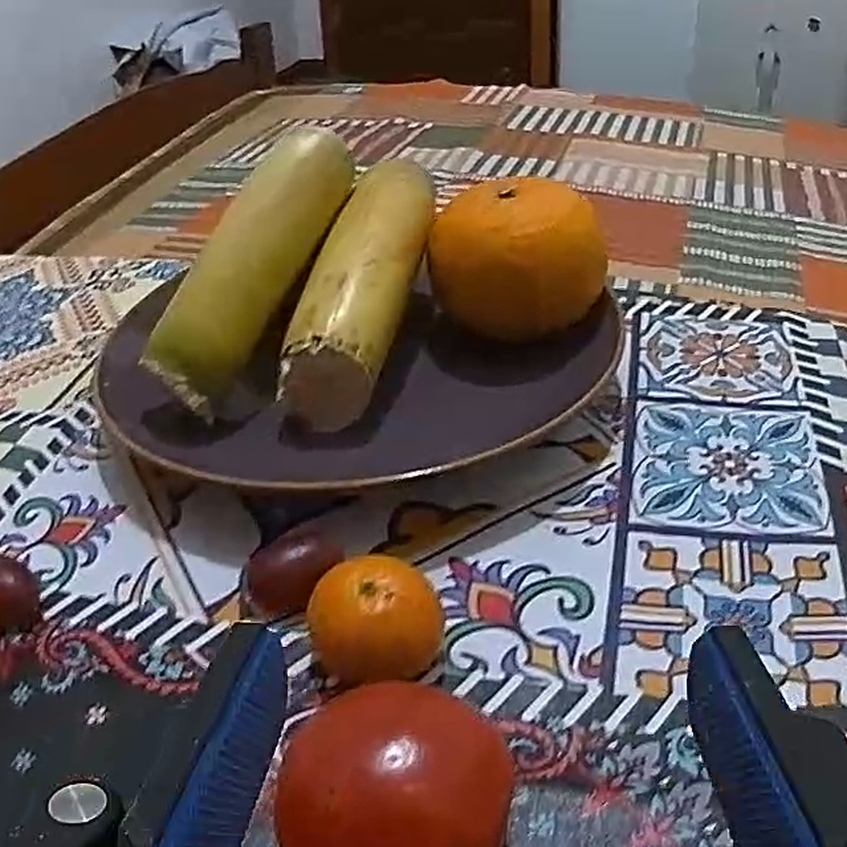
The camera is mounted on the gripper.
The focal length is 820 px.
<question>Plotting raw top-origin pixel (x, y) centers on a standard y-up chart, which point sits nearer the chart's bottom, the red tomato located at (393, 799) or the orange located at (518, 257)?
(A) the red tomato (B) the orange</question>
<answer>(B)</answer>
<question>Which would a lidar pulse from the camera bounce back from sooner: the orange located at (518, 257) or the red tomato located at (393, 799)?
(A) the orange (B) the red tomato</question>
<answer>(B)</answer>
